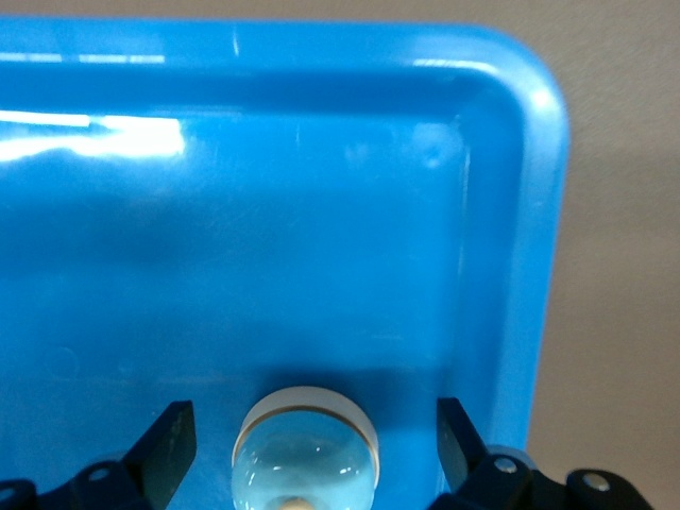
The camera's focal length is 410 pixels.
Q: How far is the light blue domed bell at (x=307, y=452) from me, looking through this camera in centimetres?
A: 15.5 centimeters.
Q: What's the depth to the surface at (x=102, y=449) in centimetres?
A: 19.3 centimeters.
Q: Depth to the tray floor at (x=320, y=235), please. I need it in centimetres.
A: 16.5 centimeters.
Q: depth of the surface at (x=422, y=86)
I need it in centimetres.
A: 13.3 centimeters.
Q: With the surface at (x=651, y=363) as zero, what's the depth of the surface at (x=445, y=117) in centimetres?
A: -2.5 centimeters.
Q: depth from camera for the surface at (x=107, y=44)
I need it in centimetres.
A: 12.3 centimeters.
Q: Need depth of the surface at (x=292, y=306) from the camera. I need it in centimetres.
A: 17.3 centimeters.
